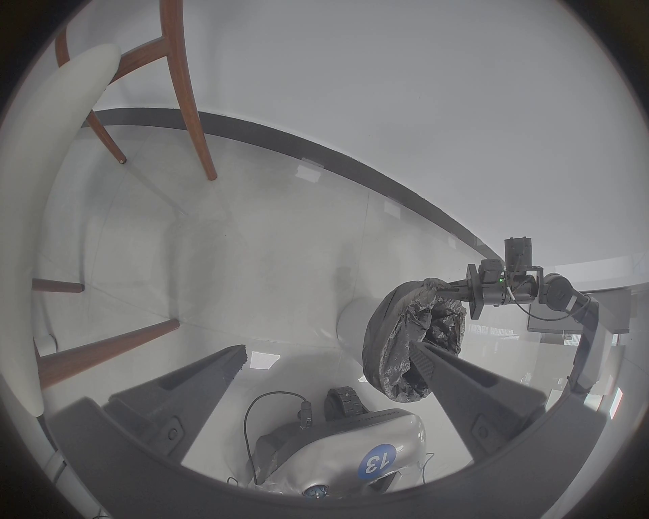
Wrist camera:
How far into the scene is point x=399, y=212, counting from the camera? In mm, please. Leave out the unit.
613

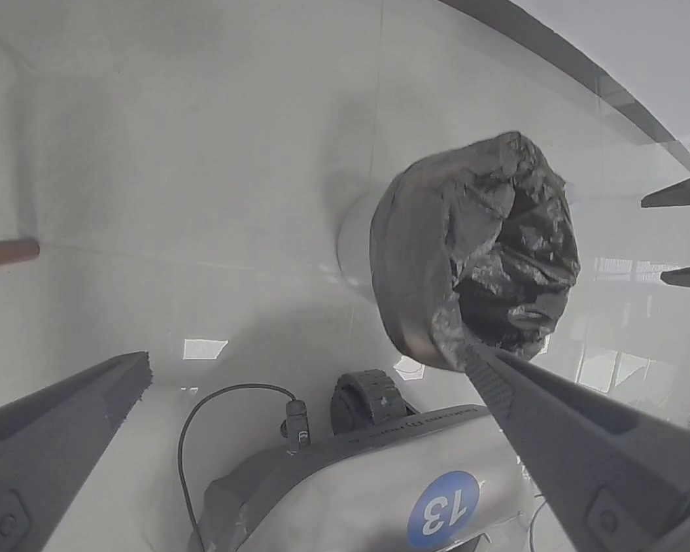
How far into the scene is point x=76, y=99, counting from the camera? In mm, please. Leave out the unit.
305

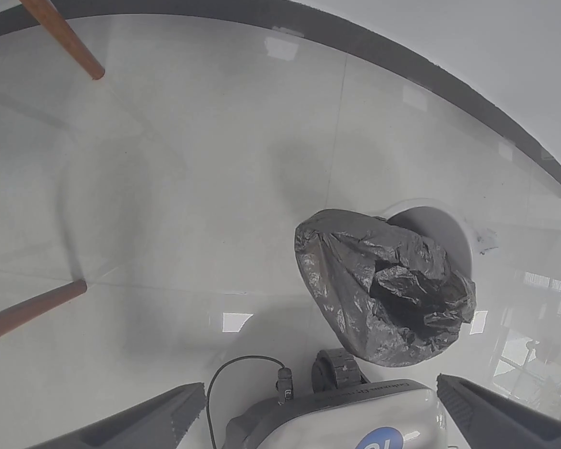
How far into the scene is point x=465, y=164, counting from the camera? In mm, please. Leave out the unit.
558

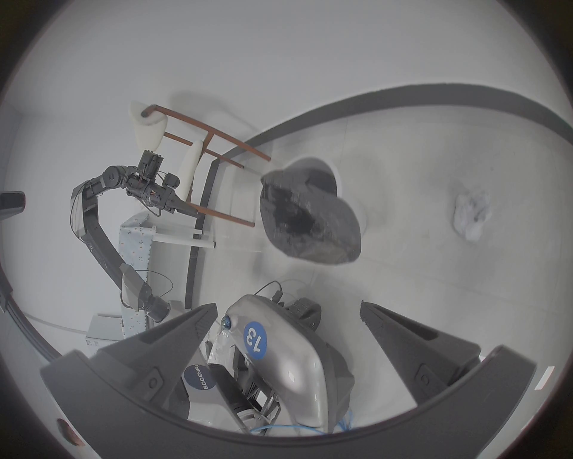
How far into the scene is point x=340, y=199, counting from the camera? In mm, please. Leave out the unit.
262

